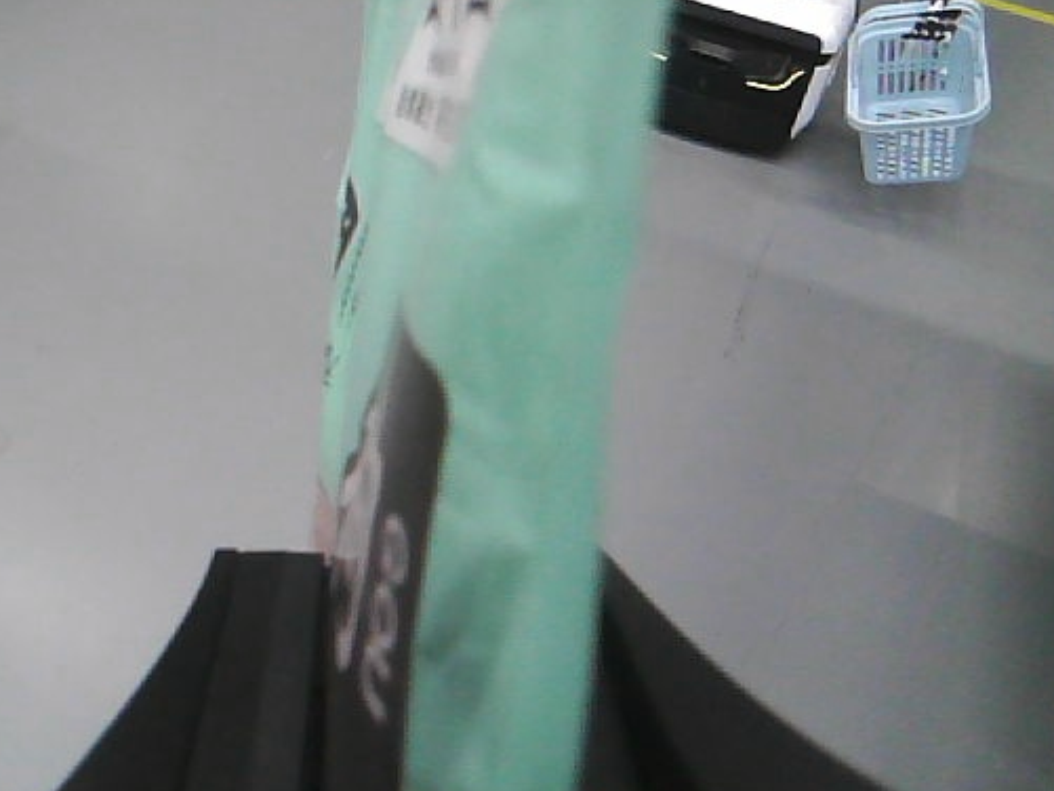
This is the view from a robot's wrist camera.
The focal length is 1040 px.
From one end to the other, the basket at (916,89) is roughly 0.32 m.
